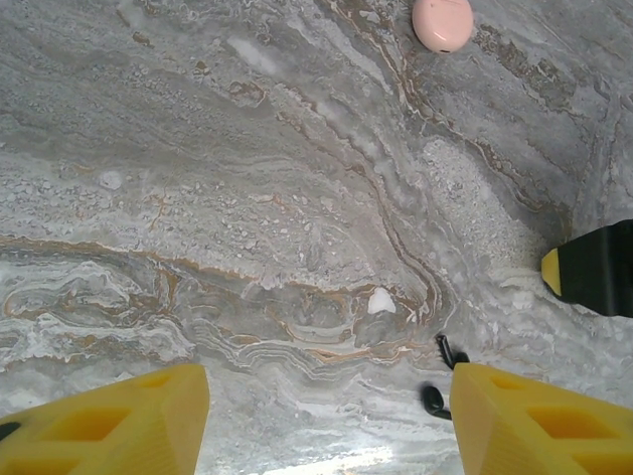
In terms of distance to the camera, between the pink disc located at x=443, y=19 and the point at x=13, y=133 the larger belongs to the pink disc located at x=443, y=19.
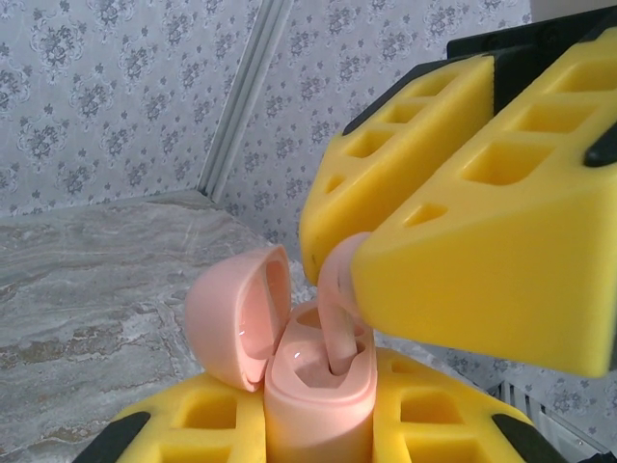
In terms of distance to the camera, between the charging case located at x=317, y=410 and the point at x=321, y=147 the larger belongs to the point at x=321, y=147.
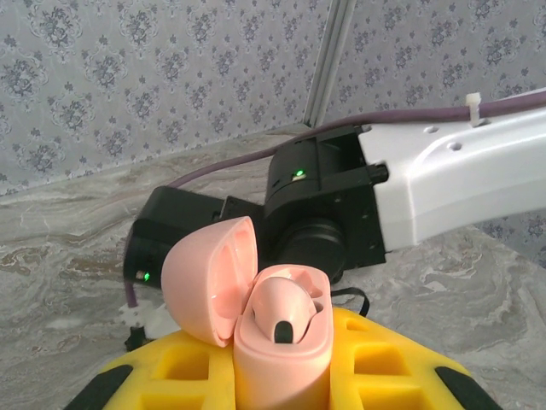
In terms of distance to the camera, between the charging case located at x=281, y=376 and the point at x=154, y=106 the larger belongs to the point at x=154, y=106.
